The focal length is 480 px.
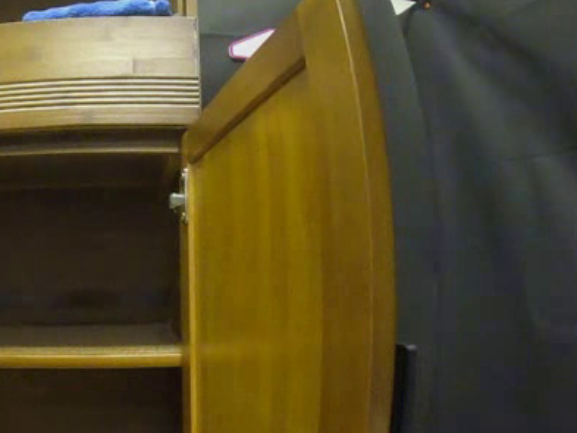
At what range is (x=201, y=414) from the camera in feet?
1.20

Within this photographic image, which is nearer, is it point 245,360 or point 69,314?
point 245,360

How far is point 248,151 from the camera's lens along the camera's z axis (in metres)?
0.28

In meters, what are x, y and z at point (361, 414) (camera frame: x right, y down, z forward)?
(0.030, 0.078, 0.154)

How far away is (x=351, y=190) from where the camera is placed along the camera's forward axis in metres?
0.17

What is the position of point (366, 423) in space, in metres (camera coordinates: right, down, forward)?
(0.031, 0.081, 0.151)

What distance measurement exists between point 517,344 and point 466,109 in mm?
592

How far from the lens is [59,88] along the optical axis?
0.39 m

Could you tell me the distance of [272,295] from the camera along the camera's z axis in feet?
0.80

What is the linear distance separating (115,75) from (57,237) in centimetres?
38.4

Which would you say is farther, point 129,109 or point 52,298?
point 52,298

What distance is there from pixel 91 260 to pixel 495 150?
853 mm

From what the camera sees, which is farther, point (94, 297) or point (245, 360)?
point (94, 297)

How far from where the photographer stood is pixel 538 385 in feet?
2.54

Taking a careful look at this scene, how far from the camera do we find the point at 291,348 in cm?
21.8

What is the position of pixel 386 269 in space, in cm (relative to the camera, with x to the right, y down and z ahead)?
(3.5, 2.0, 16.2)

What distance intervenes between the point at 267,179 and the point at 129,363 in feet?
0.84

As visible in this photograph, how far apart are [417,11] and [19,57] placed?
113.1 centimetres

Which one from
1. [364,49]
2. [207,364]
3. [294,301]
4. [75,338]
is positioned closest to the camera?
[364,49]

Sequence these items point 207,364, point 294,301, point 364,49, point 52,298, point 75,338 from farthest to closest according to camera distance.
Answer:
point 52,298 > point 75,338 > point 207,364 > point 294,301 > point 364,49

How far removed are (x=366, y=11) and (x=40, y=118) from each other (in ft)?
3.54

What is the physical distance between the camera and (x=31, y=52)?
1.277 ft

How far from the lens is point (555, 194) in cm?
82.8
